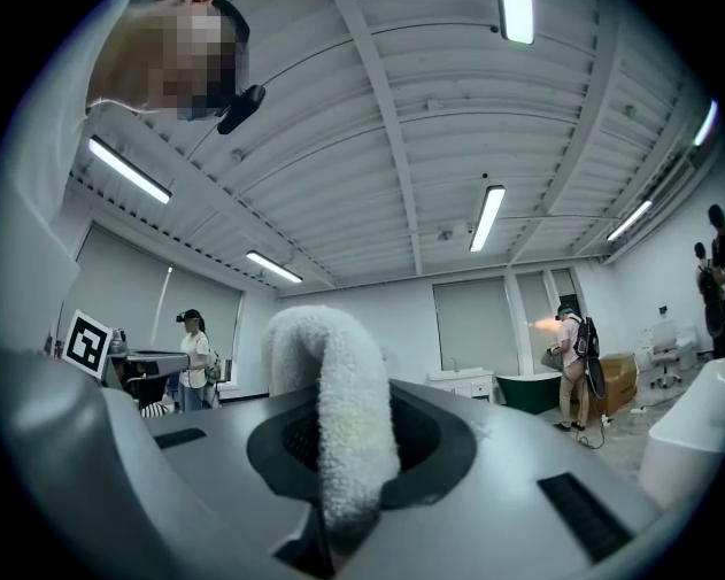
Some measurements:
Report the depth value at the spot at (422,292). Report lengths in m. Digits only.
3.6
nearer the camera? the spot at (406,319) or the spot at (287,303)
spot at (406,319)
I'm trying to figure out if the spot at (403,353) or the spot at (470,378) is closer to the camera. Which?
spot at (470,378)
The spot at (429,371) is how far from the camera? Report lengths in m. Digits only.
3.1
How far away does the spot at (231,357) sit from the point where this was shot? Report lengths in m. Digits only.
3.4
